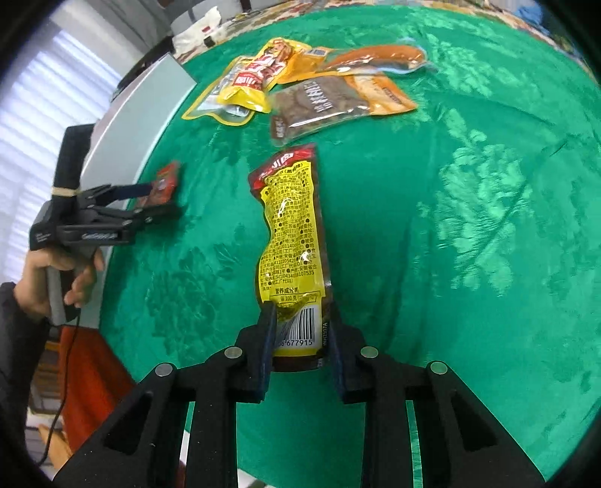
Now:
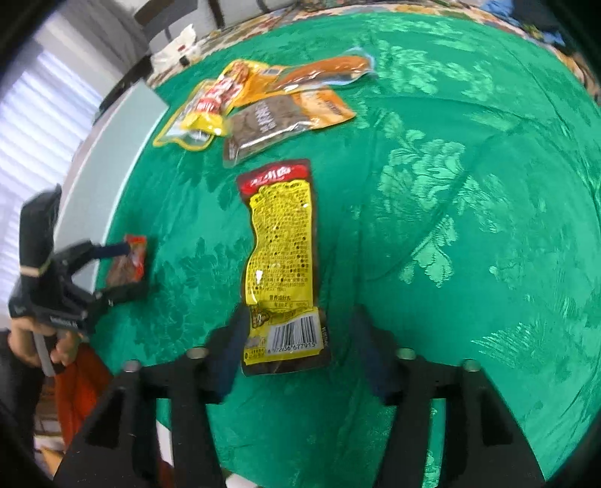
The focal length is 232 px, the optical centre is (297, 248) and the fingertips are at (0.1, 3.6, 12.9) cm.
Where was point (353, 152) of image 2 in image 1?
[416, 146]
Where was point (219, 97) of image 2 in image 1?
[261, 72]
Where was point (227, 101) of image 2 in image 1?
[269, 77]
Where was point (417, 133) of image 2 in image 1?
[480, 134]
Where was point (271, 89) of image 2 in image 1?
[321, 69]
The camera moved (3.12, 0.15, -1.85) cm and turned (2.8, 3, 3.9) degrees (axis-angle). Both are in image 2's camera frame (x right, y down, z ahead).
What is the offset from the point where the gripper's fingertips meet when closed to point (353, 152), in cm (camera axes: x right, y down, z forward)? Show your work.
Same point in image 1: (416, 146)
Lens distortion: too large to triangulate
Estimated depth: about 16.4 cm
Right of the camera: about 4.3 cm
Down from the camera: about -7.4 cm
Offset = (right, down, depth) - fingertips = (4.3, -7.4, 16.4) - (0.1, 3.6, 12.9) = (4.2, -11.0, 3.5) cm
Between the fingers? no
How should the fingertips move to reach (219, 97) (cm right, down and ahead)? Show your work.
Same point in image 1: (261, 72)
Lens distortion: too large to triangulate
Estimated depth: about 22.5 cm
Right of the camera: about -9.4 cm
Down from the camera: about -18.4 cm
Offset = (right, down, depth) - fingertips = (-9.4, -18.4, 22.5) - (0.1, 3.6, 12.9) = (-9.5, -22.0, 9.6) cm
Between the fingers? no
